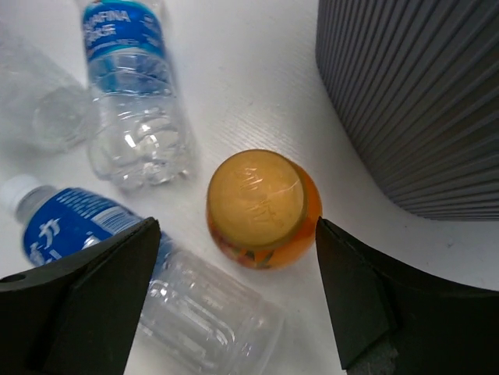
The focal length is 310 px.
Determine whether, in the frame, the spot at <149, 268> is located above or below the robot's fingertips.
below

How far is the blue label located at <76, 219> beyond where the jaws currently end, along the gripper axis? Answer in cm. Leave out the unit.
2.0

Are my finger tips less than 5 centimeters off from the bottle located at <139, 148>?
nope

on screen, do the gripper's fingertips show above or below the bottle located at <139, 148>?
below

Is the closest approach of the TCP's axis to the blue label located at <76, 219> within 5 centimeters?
nope

